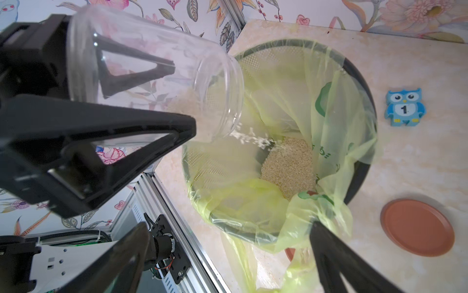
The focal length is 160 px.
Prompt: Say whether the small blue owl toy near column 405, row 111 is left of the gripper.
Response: No

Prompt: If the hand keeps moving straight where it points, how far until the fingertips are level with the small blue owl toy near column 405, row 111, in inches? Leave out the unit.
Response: 9.9

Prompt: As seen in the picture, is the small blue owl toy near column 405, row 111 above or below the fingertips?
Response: Above

